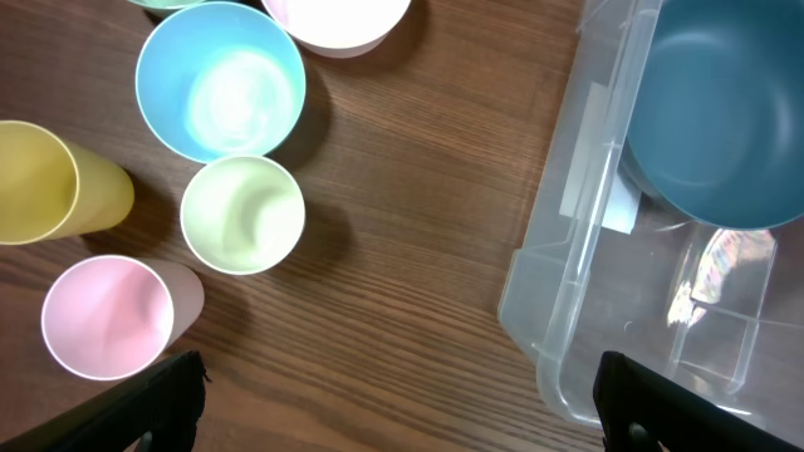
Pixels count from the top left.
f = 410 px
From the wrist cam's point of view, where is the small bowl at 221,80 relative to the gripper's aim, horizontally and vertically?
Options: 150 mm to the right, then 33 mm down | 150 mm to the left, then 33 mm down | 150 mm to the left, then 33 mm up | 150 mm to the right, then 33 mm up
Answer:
150 mm to the left, then 33 mm up
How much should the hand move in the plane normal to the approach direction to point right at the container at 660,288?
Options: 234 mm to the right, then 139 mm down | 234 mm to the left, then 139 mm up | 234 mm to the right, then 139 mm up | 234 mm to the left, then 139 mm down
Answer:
234 mm to the right, then 139 mm down
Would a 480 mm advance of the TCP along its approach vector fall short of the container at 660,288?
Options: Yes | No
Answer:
No
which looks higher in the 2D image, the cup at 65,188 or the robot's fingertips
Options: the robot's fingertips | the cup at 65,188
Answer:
the cup at 65,188
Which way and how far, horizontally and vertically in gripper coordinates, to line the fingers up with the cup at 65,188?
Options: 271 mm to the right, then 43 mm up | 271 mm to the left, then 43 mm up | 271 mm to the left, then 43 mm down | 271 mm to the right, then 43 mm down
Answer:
271 mm to the left, then 43 mm down
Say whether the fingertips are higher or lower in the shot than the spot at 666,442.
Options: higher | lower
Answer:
higher
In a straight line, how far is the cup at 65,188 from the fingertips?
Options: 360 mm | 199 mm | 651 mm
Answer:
360 mm
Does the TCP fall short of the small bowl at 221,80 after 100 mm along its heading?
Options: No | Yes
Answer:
Yes
